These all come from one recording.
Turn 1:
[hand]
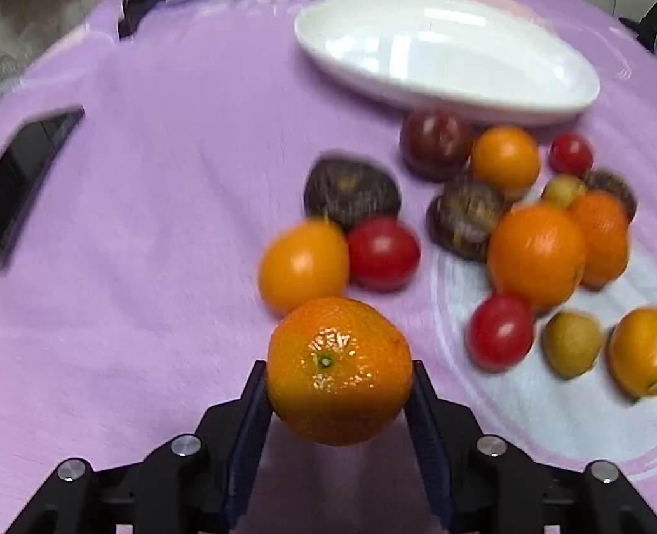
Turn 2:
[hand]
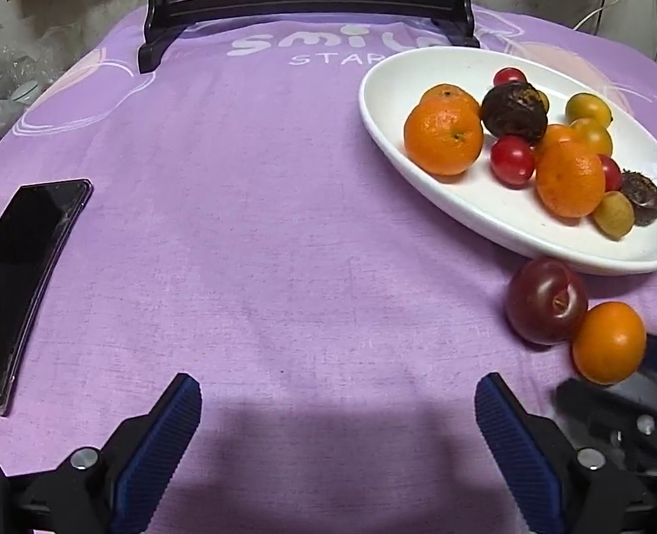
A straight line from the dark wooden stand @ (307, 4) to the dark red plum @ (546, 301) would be 0.399 m long.
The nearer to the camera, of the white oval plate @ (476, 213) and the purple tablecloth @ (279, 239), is the white oval plate.
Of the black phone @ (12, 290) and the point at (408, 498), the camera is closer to the point at (408, 498).
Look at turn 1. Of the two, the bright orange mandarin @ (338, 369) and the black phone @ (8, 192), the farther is the black phone.
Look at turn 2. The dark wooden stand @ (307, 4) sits 0.367 m from the camera.
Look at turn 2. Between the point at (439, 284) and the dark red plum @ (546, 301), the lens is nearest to the dark red plum @ (546, 301).
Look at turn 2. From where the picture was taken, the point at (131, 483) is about 0.065 m away.
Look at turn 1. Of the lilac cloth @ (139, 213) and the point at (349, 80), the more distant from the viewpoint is the point at (349, 80).
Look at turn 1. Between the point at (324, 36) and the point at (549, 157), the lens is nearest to the point at (549, 157).
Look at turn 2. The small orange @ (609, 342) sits 0.133 m from the camera.
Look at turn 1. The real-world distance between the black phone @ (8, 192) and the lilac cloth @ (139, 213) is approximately 0.122 m.
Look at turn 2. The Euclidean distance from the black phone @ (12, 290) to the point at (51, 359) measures 0.055 m.
